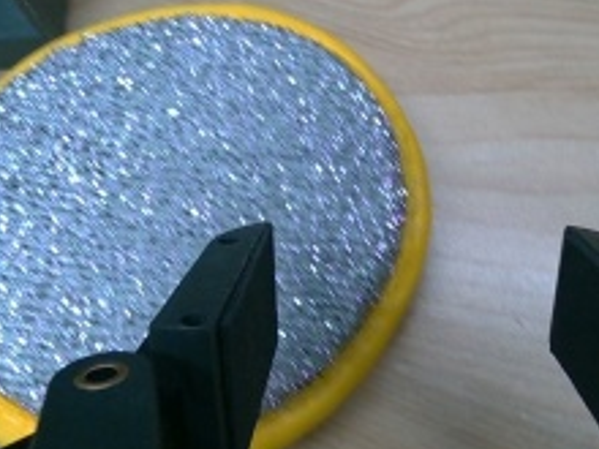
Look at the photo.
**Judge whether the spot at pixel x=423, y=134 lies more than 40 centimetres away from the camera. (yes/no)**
no

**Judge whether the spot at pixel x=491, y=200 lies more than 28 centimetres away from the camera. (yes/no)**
no

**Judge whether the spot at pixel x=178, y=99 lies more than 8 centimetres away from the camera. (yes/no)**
yes

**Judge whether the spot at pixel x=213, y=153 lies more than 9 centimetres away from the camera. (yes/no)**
yes

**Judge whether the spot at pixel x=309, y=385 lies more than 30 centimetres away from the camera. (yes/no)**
no

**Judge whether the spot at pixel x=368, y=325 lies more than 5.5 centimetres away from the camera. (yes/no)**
yes

